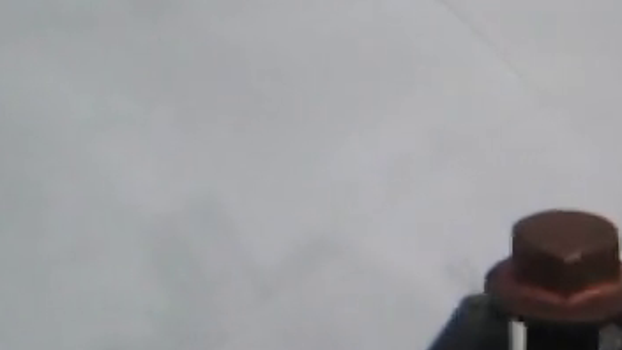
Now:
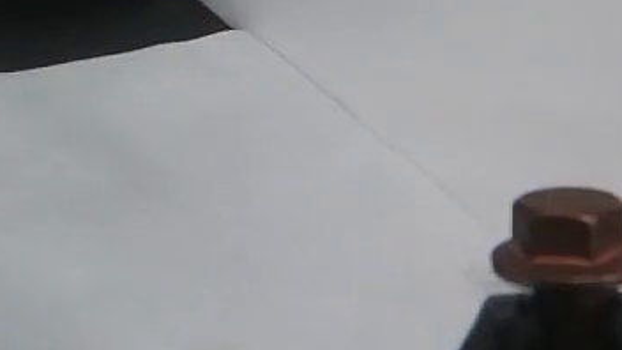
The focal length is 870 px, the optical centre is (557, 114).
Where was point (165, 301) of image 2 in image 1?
[168, 138]
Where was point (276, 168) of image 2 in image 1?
[306, 11]
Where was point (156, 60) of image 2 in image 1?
out of view
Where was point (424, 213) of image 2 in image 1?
[468, 77]
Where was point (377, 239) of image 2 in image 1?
[413, 99]
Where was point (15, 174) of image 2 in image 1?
out of view
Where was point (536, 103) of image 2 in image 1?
out of view
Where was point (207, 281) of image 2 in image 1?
[218, 123]
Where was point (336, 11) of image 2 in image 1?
out of view
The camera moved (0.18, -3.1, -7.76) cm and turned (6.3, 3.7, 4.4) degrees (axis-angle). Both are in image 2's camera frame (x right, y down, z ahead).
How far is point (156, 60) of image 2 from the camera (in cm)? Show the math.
Same point in image 1: out of view, so can't triangulate
Estimated depth ≈ 67.8 cm
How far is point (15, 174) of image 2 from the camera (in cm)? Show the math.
Same point in image 1: out of view, so can't triangulate
Estimated depth ≈ 51.8 cm
